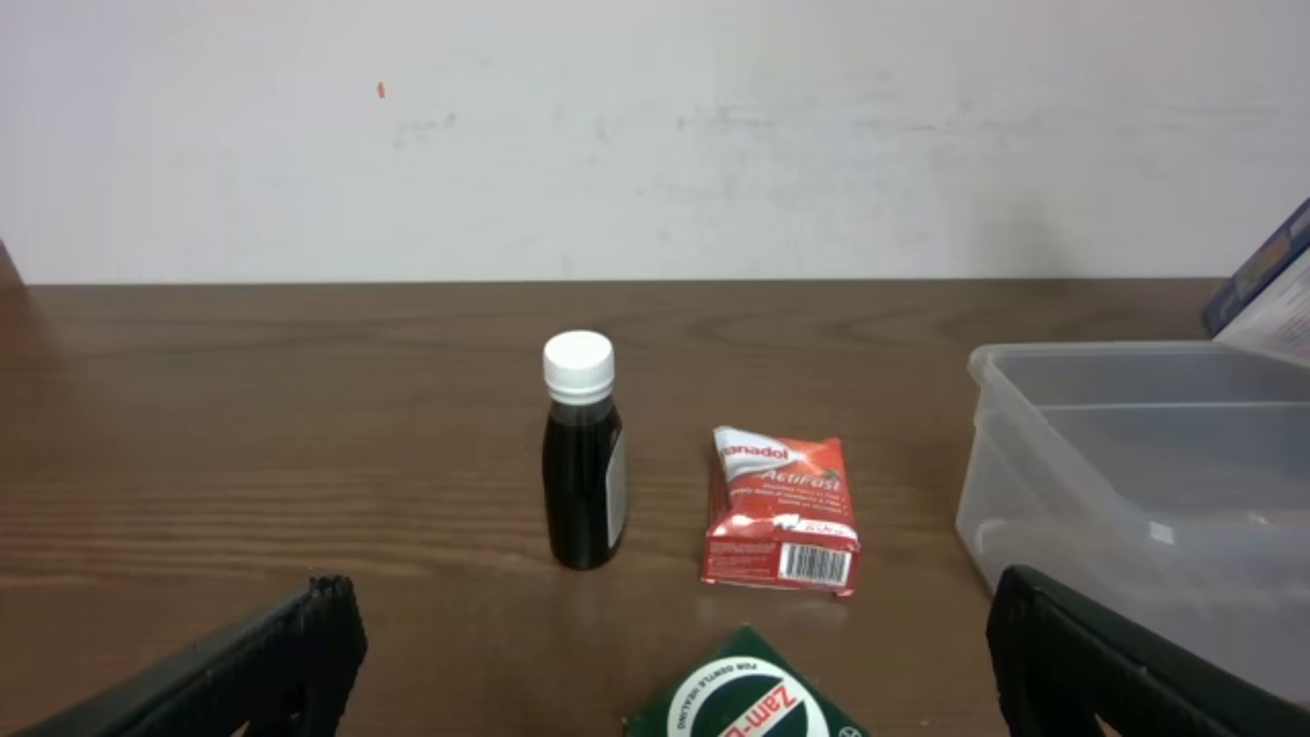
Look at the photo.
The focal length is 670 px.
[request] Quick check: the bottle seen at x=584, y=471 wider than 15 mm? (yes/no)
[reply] yes
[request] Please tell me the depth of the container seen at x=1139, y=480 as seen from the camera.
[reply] approx. 330 mm
